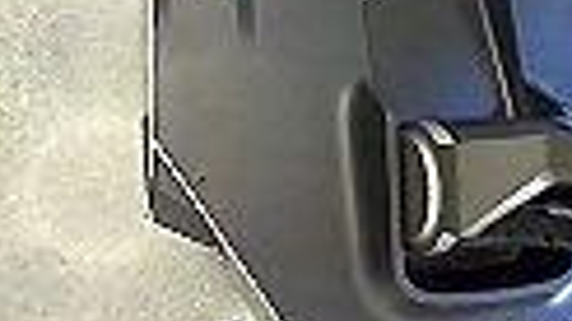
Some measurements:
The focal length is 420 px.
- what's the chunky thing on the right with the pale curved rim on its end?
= it looks like a dark mechanical part, probably a piece of the gripper.
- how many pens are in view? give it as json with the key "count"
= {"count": 0}
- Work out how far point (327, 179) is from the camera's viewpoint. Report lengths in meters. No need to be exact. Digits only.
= 0.42
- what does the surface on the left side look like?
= it's a pale beige surface with a slightly speckled texture.
